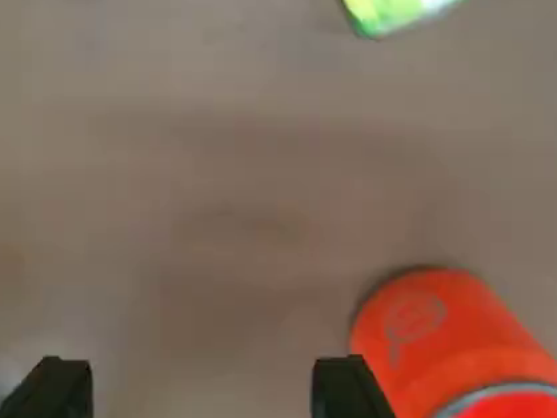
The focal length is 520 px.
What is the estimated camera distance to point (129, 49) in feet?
1.665

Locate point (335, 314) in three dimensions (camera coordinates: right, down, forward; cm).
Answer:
(6.6, 12.5, 61.7)

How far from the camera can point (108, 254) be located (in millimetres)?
574

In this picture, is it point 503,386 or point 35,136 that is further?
point 35,136

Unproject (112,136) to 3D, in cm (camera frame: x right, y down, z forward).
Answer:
(-17.6, -7.7, 53.3)

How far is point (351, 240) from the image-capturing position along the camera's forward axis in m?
0.589

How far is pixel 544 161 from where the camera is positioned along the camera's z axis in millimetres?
578

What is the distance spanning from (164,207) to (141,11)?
0.669 ft

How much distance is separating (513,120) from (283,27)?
263mm

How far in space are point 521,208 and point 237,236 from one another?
31.7 cm

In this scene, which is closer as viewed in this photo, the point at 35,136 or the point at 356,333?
the point at 35,136

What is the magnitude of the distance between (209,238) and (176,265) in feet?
0.166

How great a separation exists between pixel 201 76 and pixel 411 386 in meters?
0.354

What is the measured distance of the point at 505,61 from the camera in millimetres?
541

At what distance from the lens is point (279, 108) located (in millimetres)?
538

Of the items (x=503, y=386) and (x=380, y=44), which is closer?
(x=503, y=386)

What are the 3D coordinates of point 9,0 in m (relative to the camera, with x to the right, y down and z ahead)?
(-0.264, -0.206, 0.484)

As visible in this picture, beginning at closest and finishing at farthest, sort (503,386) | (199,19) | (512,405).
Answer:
1. (503,386)
2. (512,405)
3. (199,19)

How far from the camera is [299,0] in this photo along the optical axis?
0.507 metres

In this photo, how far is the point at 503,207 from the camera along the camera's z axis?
0.591m

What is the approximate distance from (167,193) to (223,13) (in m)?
0.196

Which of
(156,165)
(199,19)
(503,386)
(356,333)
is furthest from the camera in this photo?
(356,333)

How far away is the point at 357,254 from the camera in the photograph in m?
0.596
